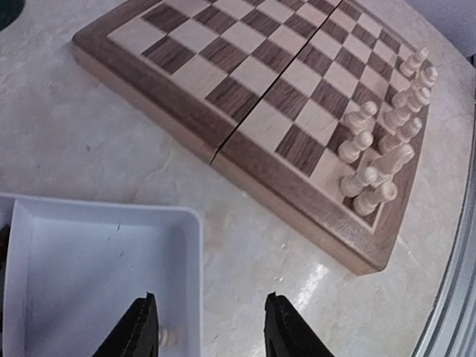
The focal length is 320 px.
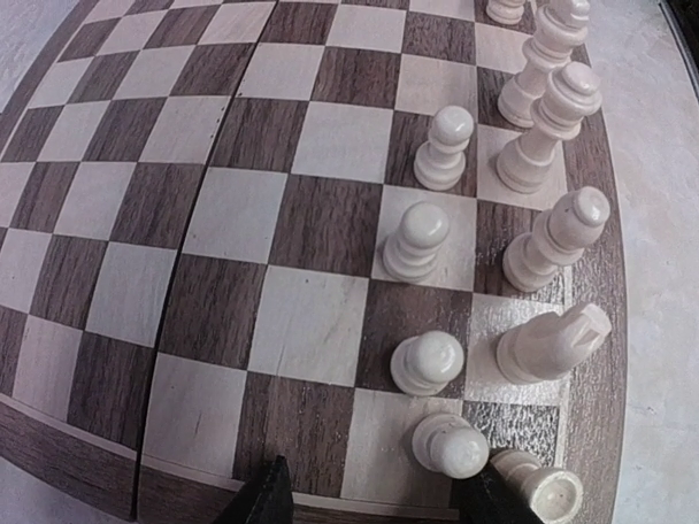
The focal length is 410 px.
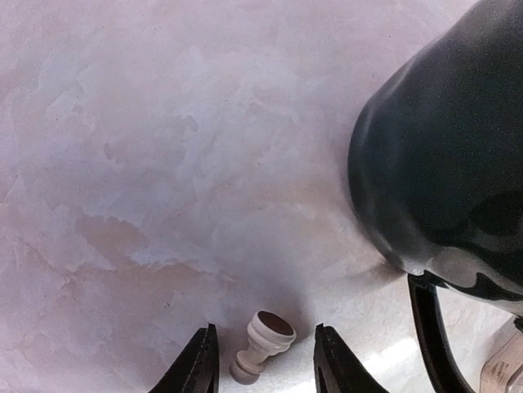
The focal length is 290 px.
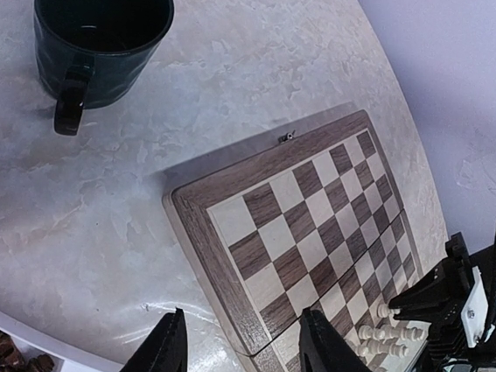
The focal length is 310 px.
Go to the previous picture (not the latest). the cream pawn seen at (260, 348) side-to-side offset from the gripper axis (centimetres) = 0.2 left
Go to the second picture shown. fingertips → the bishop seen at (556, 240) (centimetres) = 7.3
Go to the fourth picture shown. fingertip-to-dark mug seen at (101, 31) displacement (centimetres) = 11.3 left, 9.4 up, 18.6 forward
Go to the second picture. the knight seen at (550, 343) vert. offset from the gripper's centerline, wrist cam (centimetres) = 4.0 up
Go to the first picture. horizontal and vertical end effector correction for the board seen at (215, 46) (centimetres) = 0.6 right, 5.8 up
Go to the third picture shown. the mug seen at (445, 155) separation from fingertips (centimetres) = 8.2
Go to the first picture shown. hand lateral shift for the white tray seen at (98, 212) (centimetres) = 6.0 left
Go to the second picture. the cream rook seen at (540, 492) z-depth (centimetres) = 7.1
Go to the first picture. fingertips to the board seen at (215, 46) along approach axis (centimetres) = 18.8
